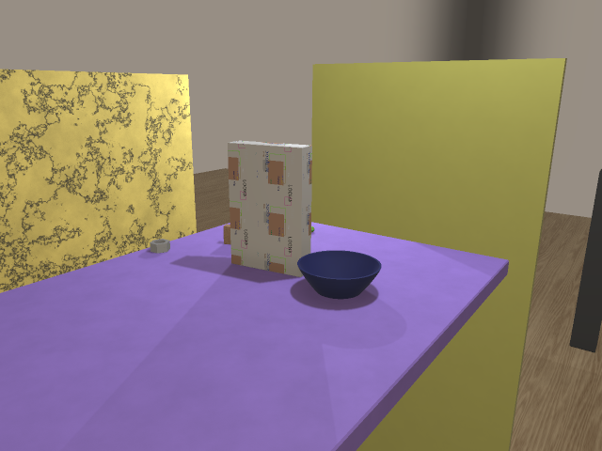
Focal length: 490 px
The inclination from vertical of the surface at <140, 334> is 90°.
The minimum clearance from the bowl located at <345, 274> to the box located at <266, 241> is 0.011 metres.
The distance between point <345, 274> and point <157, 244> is 0.359 metres.
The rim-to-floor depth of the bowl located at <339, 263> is 0.037 metres.
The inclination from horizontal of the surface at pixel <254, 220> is 90°.
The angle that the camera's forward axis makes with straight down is 74°.
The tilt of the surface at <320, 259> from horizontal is 59°.
